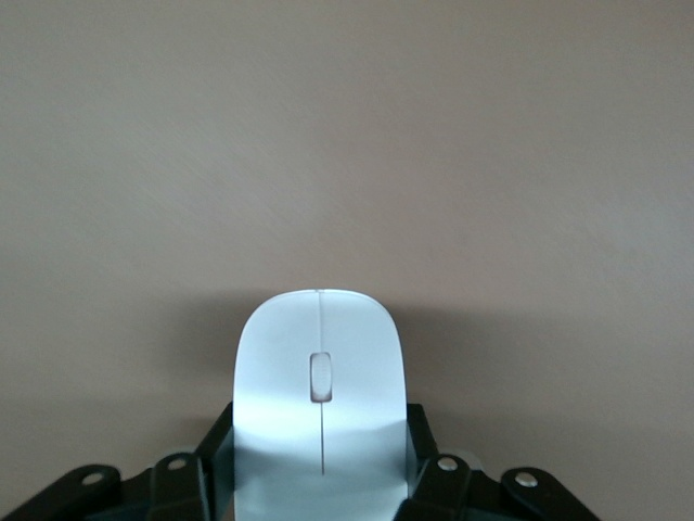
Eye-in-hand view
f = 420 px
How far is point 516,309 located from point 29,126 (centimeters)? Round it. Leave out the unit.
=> 21
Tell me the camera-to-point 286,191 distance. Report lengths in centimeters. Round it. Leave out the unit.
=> 17
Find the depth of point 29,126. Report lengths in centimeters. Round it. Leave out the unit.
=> 16
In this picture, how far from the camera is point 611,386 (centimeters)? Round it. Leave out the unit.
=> 19
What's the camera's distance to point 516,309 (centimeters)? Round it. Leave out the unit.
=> 19
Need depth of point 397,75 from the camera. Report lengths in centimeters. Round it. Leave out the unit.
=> 18
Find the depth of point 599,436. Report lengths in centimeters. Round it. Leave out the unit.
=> 19
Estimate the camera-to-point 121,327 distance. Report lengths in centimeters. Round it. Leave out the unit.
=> 17
